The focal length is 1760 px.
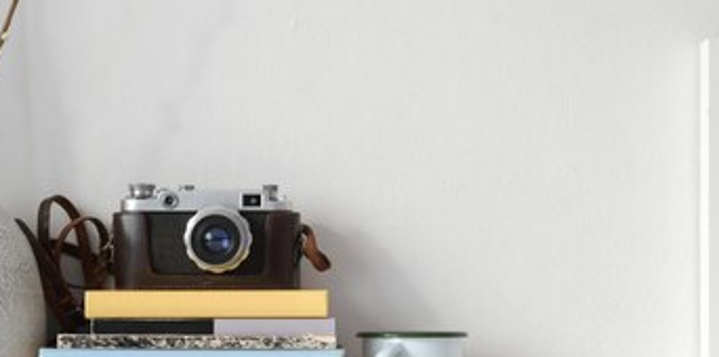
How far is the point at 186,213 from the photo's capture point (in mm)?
1499

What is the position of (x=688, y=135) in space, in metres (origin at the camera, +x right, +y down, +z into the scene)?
(0.30, -0.04, 1.64)

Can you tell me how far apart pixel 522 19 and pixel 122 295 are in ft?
1.52

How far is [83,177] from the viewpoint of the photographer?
1.61 metres

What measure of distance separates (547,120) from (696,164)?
14 cm

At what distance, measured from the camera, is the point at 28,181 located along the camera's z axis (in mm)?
1614

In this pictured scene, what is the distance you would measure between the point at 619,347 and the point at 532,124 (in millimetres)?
220

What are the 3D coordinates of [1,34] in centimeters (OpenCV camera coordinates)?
(-32, -13, 154)

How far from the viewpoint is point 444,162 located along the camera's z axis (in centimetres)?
163

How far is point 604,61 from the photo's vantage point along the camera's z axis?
5.37ft

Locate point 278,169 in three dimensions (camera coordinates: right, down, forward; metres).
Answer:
(-0.07, -0.01, 1.62)

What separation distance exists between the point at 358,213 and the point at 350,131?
0.08 meters

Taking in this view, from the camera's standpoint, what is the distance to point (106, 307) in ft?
4.76

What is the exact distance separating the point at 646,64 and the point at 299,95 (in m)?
0.32

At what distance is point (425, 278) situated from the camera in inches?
63.8

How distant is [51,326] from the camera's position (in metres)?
1.61

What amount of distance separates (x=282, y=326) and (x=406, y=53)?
0.32 meters

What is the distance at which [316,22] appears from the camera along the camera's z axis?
5.34 ft
